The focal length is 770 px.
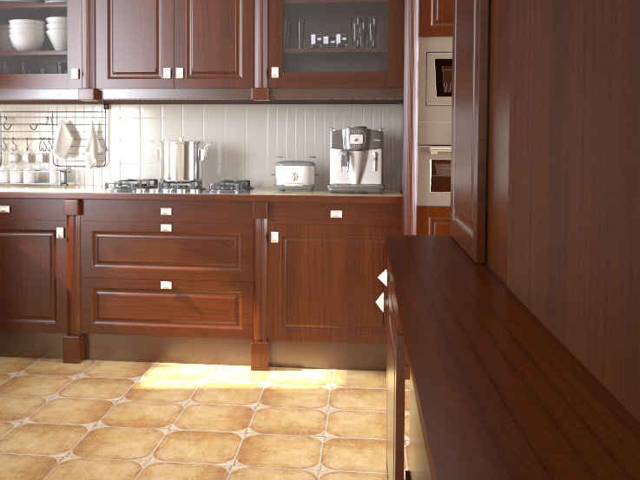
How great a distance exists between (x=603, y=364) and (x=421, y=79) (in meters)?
2.23

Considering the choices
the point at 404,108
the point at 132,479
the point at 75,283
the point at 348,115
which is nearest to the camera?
the point at 132,479

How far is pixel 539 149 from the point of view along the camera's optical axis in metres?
1.38

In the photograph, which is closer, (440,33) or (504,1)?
(504,1)

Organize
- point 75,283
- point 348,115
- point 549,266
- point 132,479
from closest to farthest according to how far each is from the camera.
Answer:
1. point 549,266
2. point 132,479
3. point 75,283
4. point 348,115

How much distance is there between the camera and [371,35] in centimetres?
353

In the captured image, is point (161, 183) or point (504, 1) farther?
point (161, 183)

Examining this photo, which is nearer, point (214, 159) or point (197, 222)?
point (197, 222)

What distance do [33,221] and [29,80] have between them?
0.70 m

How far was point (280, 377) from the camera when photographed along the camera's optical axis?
3.50m

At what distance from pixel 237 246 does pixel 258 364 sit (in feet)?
1.80

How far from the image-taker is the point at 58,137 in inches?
159

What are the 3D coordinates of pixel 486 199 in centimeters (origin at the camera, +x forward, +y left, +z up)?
(163, -35, 9)

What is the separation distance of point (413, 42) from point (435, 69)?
17 cm

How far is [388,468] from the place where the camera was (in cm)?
198

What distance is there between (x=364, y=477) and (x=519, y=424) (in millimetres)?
1866

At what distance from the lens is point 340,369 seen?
143 inches

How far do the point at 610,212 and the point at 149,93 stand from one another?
2705 mm

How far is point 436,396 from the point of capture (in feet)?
2.61

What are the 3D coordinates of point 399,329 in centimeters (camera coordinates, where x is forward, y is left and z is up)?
(155, -15, -17)

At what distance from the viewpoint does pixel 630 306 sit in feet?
4.59

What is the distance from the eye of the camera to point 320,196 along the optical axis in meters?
3.47

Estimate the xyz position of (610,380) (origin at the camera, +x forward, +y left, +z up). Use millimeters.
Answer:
(1419, -514, -246)
